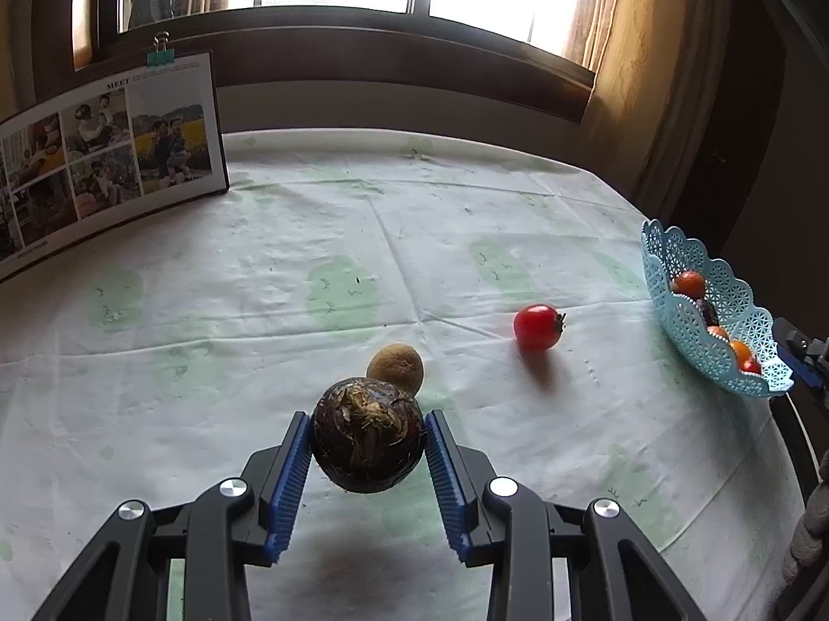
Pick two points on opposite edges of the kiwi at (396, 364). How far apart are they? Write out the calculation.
Physical span ≈ 2.4 cm
Edge pixels: (374, 356), (423, 375)
Apparent span = √((423 - 374)² + (375 - 356)²) = 53 px
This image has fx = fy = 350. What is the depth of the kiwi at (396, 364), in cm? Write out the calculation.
Distance = focal length × physical span / apparent span = 350 × 2.4 / 53 = 15.8 cm
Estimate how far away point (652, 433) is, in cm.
15.7
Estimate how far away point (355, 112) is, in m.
0.605
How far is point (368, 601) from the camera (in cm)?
10.3
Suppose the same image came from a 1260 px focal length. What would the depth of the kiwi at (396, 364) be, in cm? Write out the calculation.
Distance = focal length × physical span / apparent span = 1260 × 2.4 / 53 = 57.1 cm
